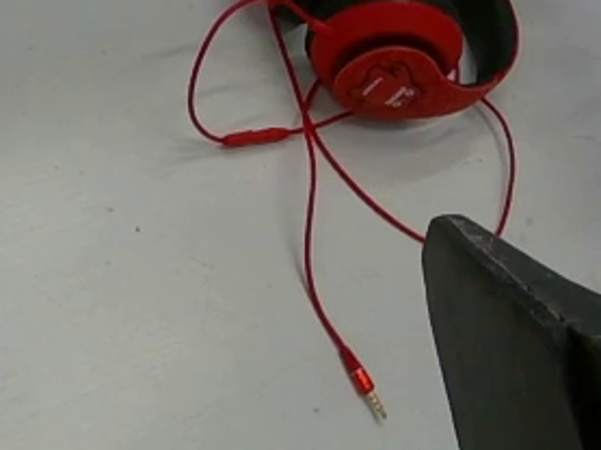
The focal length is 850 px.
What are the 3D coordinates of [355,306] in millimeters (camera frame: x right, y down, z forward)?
(28, 41, 456)

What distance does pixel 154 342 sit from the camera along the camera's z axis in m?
0.397

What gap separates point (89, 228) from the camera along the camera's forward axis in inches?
16.10

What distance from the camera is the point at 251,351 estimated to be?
16.42 inches

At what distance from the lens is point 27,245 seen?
0.390 meters

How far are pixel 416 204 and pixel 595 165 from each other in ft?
0.531

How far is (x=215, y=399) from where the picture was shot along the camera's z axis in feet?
1.307

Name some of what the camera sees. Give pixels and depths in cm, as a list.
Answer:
- headphones [398, 18]: 45.7 cm

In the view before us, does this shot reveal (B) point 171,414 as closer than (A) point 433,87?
Yes

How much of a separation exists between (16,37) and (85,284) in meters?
0.146

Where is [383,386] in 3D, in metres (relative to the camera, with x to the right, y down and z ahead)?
(0.041, 0.080, 0.442)

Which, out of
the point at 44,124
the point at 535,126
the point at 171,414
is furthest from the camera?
the point at 535,126

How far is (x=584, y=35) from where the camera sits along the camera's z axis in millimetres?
667

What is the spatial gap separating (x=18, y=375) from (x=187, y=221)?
4.58 inches

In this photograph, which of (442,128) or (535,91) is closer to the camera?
(442,128)

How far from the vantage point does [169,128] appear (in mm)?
456

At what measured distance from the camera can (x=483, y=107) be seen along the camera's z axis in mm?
576

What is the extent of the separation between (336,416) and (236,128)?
0.164 metres
